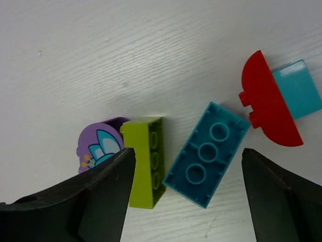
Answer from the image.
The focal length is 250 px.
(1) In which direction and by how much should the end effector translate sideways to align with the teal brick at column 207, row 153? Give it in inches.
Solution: Right: 0.5 inches.
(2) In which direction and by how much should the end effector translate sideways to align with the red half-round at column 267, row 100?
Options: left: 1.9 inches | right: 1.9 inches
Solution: right: 1.9 inches
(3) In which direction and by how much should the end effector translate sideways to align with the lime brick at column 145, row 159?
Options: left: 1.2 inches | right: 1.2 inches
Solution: left: 1.2 inches
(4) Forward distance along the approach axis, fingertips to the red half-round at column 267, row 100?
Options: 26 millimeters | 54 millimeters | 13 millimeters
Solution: 26 millimeters
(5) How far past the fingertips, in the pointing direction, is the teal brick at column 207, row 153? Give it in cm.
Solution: 0.7 centimeters.
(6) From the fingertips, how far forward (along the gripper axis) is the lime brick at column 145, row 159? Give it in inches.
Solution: 0.5 inches.
